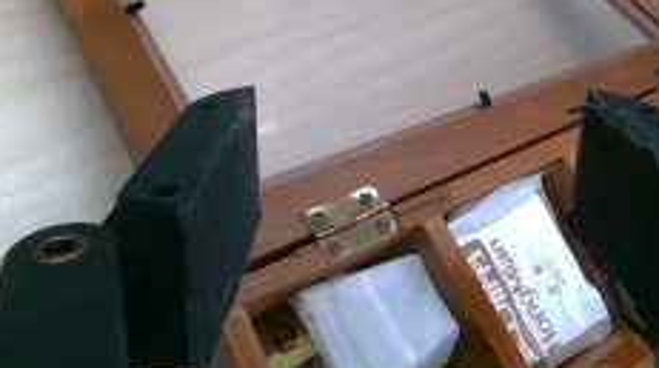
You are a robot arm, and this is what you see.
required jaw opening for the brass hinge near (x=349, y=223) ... 1.5 cm.
